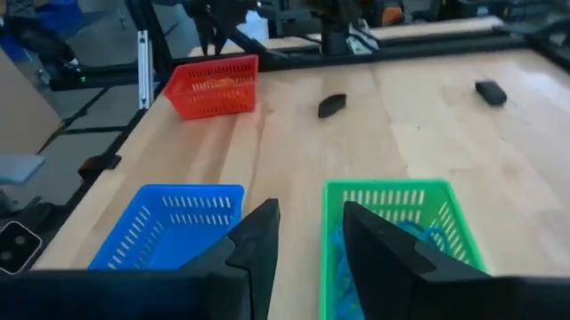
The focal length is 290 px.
The sideways correction needed to align the end effector with the green basket at pixel (x=416, y=200) is 4.4 in to the right.
The blue basket at pixel (x=179, y=217) is located 9.6 in from the end effector's fingertips.
The gripper's remaining advance to be level with the green basket at pixel (x=416, y=200) is 5.6 in.
